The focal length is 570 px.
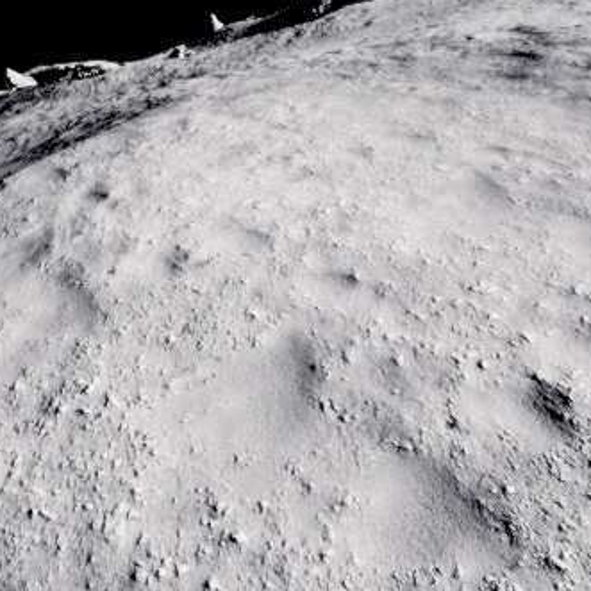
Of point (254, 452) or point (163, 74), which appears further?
point (163, 74)

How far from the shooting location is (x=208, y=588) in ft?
11.7

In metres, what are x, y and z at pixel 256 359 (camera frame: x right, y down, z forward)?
(-0.37, 0.59, 5.23)

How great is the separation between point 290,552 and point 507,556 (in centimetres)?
136

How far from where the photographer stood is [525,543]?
11.8ft

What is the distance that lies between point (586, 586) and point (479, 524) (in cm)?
66

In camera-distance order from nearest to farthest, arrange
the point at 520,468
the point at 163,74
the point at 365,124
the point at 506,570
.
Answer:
the point at 506,570 → the point at 520,468 → the point at 365,124 → the point at 163,74

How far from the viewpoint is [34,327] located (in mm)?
5974

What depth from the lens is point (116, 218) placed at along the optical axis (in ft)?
25.4

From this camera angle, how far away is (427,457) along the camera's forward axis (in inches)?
165

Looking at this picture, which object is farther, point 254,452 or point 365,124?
point 365,124

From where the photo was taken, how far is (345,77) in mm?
14742

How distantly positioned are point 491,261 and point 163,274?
361cm

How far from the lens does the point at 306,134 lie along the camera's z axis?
10.6 meters

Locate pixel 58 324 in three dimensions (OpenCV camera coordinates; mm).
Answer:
(-2536, 306, 5976)

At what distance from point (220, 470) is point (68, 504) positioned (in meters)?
1.16

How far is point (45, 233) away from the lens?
7641mm

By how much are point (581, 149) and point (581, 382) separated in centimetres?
509

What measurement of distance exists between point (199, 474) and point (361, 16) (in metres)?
33.2

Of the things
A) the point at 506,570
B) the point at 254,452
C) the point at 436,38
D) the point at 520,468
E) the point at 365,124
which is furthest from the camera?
the point at 436,38

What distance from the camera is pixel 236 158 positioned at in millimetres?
9526

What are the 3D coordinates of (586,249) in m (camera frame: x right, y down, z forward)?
(3.05, -0.48, 6.16)
